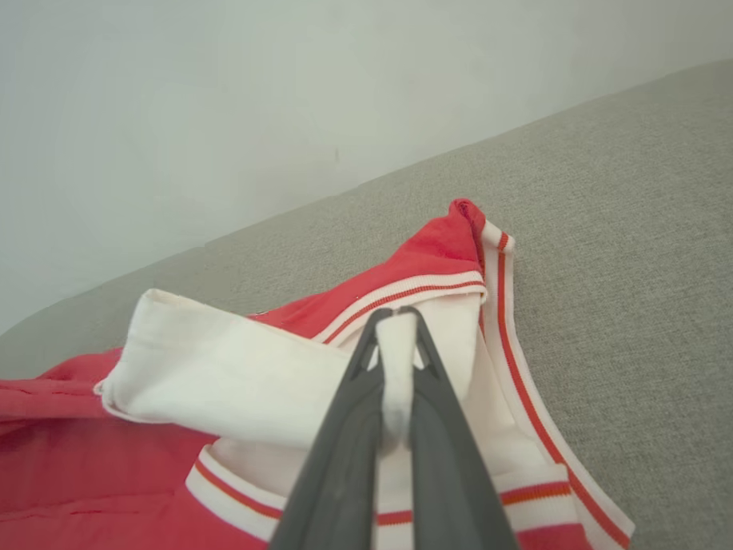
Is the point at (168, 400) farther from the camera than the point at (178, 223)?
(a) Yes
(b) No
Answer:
b
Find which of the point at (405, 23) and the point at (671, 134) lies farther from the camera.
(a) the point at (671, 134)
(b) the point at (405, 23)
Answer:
b
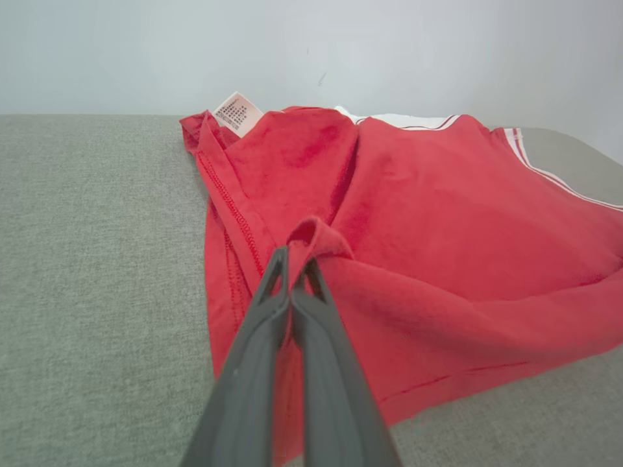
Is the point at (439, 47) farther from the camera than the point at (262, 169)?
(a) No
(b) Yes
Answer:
b
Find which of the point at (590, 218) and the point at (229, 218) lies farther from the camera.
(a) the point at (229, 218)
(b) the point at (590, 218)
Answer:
b
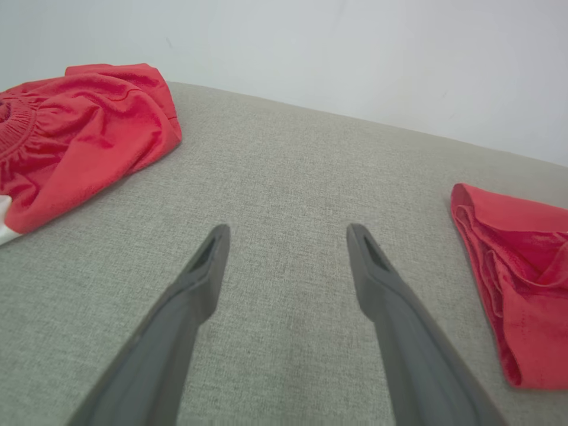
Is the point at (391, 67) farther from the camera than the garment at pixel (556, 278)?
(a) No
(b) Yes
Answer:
b
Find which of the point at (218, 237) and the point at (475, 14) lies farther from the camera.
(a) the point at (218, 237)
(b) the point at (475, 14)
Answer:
b
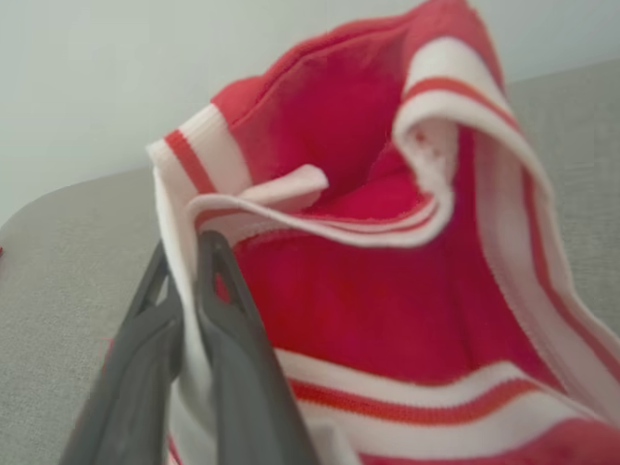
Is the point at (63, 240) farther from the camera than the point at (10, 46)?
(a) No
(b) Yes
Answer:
a
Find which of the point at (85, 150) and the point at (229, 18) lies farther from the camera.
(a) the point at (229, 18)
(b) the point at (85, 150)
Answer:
b
